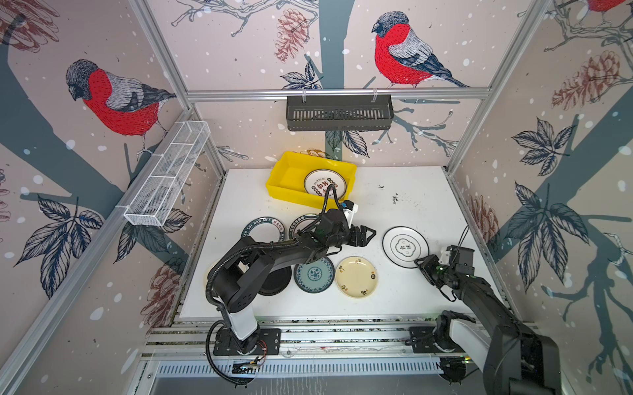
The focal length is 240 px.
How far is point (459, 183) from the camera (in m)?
1.241
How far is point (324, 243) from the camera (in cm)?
70.5
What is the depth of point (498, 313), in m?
0.492
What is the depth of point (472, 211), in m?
1.110
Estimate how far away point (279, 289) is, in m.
0.838
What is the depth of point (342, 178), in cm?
116.4
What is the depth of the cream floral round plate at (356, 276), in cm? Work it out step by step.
Physical size ≈ 15.8 cm
Edges: (341, 292), (371, 261)
Apparent size = √((371 − 341)² + (292 − 261)²) = 43 px
Depth = focal length × physical size / apparent size = 240 × 15.8 / 43 = 88.2 cm
